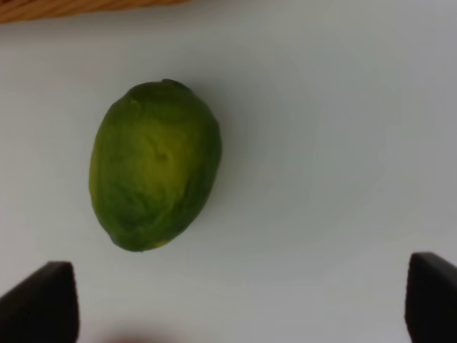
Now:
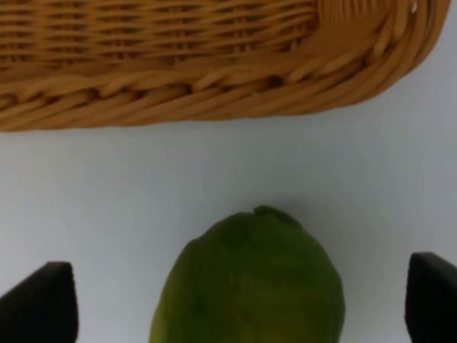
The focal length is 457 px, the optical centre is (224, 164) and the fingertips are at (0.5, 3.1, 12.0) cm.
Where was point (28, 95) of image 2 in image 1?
out of view
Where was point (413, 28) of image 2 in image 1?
out of view
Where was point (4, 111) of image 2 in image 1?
out of view
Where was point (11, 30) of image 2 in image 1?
out of view
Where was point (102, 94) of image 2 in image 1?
out of view
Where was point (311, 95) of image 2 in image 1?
out of view
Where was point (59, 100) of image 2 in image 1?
[11, 0]
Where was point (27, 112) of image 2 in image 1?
out of view
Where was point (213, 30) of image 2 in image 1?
out of view
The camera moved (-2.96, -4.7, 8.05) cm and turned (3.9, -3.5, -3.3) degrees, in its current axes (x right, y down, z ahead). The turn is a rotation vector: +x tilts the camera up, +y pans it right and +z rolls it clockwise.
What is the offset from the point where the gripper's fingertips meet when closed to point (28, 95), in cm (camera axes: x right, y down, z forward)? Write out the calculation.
Same point in image 1: out of view, so can't triangulate
Depth ≈ 15.1 cm
Right of the camera = (x - centre x) × depth / focal length = (28 - 224) × 15.1 / 457 = -6.5 cm
Down from the camera = (y - centre y) × depth / focal length = (95 - 164) × 15.1 / 457 = -2.3 cm
From the fingertips = (right, down, depth) - fingertips = (-6.5, -2.3, 15.1) - (0.5, 3.1, 12.0) = (-7.0, -5.4, 3.1) cm
Between the fingers? no
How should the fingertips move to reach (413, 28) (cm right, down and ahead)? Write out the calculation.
Same point in image 1: out of view, so can't triangulate
Depth ≈ 14.6 cm
Right of the camera = (x - centre x) × depth / focal length = (413 - 224) × 14.6 / 457 = 6.0 cm
Down from the camera = (y - centre y) × depth / focal length = (28 - 164) × 14.6 / 457 = -4.3 cm
From the fingertips = (right, down, depth) - fingertips = (6.0, -4.3, 14.6) - (0.5, 3.1, 12.0) = (5.5, -7.4, 2.6) cm
Between the fingers? no
